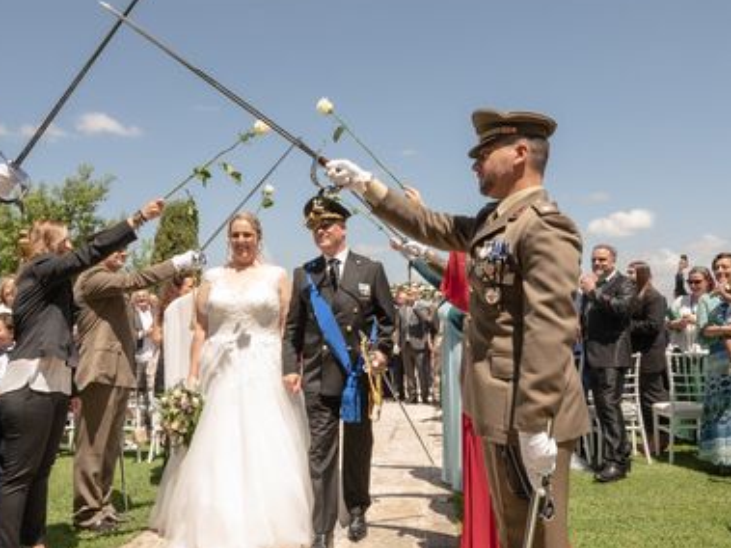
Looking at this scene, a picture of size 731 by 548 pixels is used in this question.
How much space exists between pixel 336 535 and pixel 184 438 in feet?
4.71

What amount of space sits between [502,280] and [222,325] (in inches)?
132

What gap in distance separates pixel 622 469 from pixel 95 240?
5.78 m

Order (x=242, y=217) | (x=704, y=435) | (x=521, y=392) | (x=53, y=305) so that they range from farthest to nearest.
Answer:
(x=704, y=435)
(x=242, y=217)
(x=53, y=305)
(x=521, y=392)

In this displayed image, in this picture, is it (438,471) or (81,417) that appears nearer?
(81,417)

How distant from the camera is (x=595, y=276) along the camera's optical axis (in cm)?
885

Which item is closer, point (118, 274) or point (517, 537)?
point (517, 537)

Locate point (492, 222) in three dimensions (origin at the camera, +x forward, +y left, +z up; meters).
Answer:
(3.14, -0.52, 0.20)

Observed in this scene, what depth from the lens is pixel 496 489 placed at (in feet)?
10.2

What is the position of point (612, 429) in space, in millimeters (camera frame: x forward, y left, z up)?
(8068, -2600, -1638)

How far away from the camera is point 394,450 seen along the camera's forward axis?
10297mm

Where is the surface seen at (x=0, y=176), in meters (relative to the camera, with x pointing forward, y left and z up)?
(3.66, 1.70, 0.45)

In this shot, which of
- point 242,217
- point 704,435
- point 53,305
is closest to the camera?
point 53,305

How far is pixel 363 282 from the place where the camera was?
5797 millimetres

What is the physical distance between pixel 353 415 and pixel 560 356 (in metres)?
2.92

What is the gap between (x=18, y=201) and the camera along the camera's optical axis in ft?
13.1

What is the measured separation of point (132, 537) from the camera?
5.83 metres

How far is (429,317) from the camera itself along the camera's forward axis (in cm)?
1620

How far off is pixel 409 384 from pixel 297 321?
40.6ft

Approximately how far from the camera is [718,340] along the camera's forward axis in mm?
8191

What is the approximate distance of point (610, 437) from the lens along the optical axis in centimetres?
808

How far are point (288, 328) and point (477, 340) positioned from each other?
2825 millimetres
